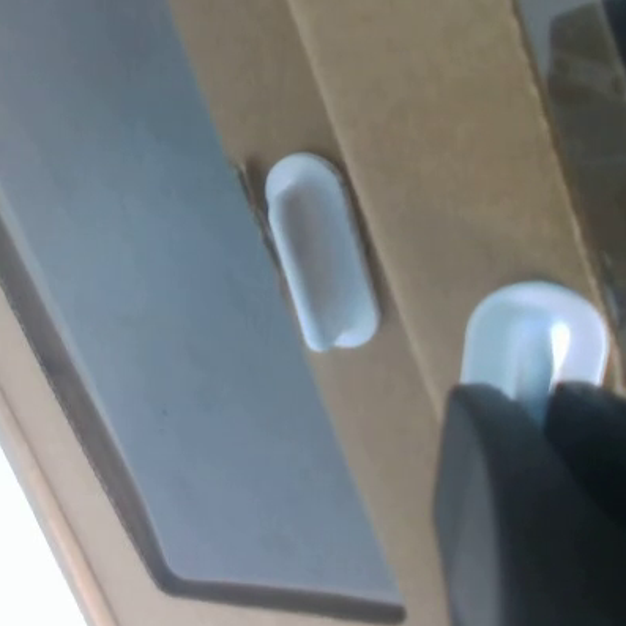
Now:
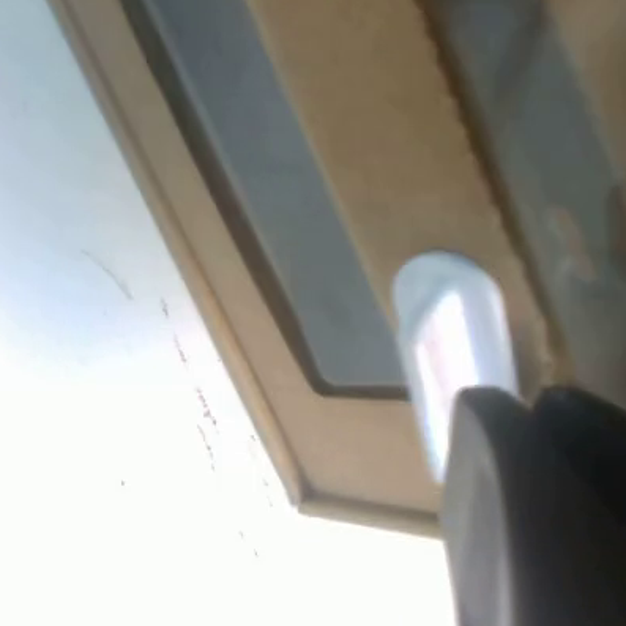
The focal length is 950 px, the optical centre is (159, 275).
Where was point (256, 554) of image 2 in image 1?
out of view
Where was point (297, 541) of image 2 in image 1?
out of view
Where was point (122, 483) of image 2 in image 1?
out of view
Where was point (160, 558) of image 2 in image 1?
out of view
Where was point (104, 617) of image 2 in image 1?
out of view
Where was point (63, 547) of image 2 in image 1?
out of view
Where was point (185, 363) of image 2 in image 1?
out of view
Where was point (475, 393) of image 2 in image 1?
on the gripper
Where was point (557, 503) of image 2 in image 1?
on the gripper
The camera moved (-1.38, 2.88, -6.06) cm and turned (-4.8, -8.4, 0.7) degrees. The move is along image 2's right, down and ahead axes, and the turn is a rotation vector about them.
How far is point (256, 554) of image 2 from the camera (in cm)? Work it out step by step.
In image 1: out of view, so can't triangulate
Estimated depth ≈ 35.1 cm
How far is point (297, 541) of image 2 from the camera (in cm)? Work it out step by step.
In image 1: out of view, so can't triangulate
Estimated depth ≈ 36.5 cm
